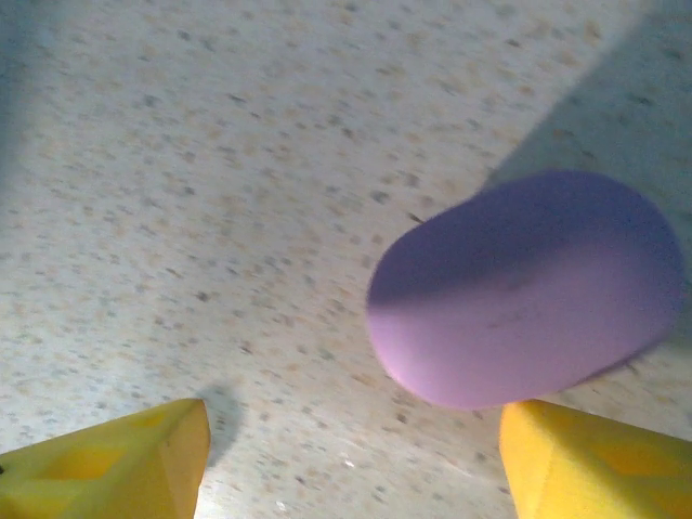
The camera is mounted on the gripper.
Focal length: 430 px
Question: Range to the spot at pixel (232, 400), in inches? A rough figure will do. Use a full sentence.
Answer: The spot at pixel (232, 400) sits 6 in from the camera.

Question: If I'm looking through this camera, how far away is the spot at pixel (655, 76), in inches? A rough figure will do. Use a full sentence.
Answer: The spot at pixel (655, 76) appears at a camera distance of 4 in.

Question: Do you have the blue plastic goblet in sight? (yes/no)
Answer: No

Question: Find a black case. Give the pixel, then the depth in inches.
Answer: I can't answer that: there isn't a black case in the photo.

